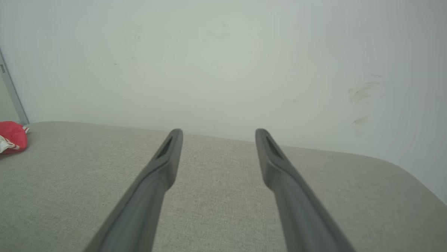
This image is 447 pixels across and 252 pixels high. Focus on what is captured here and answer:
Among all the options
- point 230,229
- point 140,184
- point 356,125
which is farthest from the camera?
point 356,125

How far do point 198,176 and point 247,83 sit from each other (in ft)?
1.25

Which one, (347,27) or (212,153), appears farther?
(347,27)

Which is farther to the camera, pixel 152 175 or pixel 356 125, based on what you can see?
pixel 356 125

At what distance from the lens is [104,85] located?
70.3 cm

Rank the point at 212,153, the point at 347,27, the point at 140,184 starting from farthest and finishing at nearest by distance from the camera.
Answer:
the point at 347,27
the point at 212,153
the point at 140,184

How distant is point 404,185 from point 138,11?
831mm

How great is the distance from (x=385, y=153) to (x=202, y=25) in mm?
740

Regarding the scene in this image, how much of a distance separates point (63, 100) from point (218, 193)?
868mm

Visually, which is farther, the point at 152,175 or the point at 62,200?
the point at 62,200

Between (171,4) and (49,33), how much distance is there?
0.53 meters

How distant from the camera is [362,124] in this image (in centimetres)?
59.5

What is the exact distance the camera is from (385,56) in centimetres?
51.0

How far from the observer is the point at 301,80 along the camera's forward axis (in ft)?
1.88

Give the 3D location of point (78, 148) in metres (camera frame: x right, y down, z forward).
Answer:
(-0.332, 0.052, 0.400)

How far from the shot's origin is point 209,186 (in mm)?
313

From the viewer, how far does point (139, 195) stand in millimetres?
66

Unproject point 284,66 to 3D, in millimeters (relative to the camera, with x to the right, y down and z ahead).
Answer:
(188, -183, 568)

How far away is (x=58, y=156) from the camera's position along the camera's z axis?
36.7 cm

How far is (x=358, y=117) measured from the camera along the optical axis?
590 millimetres

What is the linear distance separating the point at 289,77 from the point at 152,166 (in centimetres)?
58.0

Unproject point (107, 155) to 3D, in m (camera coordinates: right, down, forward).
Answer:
(-0.247, 0.064, 0.378)

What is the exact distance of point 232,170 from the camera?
355 mm
